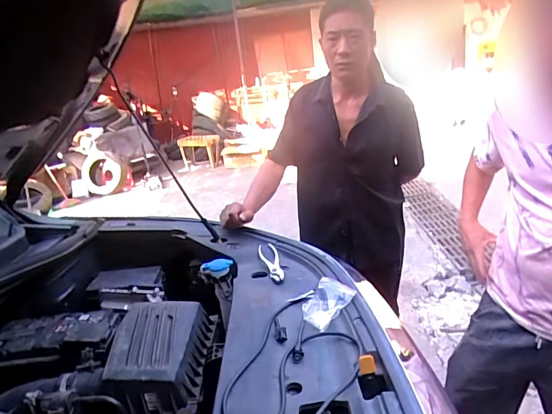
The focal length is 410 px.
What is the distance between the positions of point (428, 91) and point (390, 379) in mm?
991

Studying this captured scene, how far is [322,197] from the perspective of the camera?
1.410m

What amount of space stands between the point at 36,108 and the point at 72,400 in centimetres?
81.4

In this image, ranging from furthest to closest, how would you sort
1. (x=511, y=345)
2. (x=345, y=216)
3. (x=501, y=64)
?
1. (x=345, y=216)
2. (x=511, y=345)
3. (x=501, y=64)

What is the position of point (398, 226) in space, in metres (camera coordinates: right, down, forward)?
(0.436, 0.069, 1.450)

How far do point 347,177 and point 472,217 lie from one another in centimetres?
40.9

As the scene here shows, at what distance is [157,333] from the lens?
2.968ft

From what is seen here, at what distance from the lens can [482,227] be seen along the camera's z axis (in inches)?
45.26

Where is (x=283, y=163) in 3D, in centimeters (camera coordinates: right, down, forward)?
(2.6, -16.0, 150.9)

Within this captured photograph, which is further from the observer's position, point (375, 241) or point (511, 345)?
point (375, 241)

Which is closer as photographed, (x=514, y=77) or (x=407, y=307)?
(x=514, y=77)

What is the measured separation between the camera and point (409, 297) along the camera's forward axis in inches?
109.51

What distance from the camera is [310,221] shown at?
1466 mm

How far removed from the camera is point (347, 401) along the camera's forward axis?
1.989 feet

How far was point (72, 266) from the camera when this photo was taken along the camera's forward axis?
119.3 cm

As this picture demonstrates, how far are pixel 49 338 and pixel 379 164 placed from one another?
109.6cm

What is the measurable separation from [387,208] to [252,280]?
0.655 m

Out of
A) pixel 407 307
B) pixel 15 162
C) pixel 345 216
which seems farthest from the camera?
pixel 407 307

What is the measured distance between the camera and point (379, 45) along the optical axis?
971 mm

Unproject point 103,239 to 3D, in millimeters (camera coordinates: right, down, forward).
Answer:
(-541, 100, 1279)

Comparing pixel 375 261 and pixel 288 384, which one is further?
pixel 375 261

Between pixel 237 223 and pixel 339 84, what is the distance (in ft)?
1.730

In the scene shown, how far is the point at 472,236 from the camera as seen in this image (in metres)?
1.155
